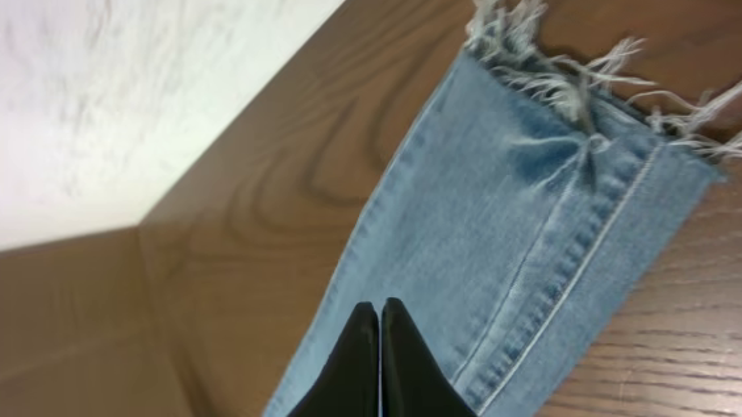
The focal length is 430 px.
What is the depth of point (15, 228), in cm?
68.3
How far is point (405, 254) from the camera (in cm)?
28.2
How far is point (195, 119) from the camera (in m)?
0.433
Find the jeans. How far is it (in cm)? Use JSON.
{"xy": [542, 187], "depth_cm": 20.2}
